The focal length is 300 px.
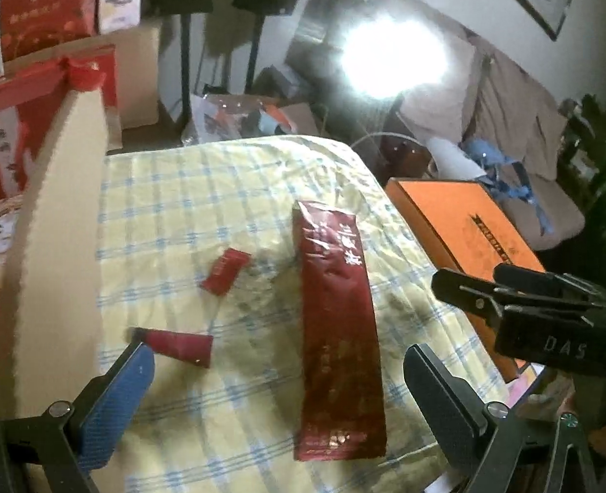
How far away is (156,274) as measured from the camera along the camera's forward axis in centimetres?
22.7

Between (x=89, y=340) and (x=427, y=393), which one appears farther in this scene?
(x=89, y=340)

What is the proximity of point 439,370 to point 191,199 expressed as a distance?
0.27m

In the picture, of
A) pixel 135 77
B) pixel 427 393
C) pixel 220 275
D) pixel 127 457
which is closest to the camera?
pixel 427 393

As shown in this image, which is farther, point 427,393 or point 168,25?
point 168,25

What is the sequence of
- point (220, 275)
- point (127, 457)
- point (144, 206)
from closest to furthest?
1. point (127, 457)
2. point (220, 275)
3. point (144, 206)

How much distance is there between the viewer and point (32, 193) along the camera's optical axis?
0.360 feet

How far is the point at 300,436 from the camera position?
174 millimetres

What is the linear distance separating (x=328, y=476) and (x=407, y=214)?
30.4cm

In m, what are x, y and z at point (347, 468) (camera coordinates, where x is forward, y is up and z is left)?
(0.167, -0.152, -0.034)

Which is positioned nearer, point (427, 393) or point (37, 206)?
point (427, 393)

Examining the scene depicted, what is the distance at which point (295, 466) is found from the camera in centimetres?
16.1

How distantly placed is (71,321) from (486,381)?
346 mm

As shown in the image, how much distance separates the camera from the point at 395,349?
0.792 ft

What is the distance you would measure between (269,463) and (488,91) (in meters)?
1.50

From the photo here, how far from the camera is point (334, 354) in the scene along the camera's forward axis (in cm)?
21.5

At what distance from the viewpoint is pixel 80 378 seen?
12.1 centimetres

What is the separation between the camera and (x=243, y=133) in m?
0.68

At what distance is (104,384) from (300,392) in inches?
6.09

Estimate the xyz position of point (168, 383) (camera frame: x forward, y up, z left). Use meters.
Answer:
(0.177, -0.094, 0.091)

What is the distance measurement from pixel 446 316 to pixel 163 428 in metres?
0.27

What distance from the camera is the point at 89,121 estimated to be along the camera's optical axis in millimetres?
214

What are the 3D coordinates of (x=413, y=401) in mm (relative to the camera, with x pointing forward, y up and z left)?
(212, -124, -93)
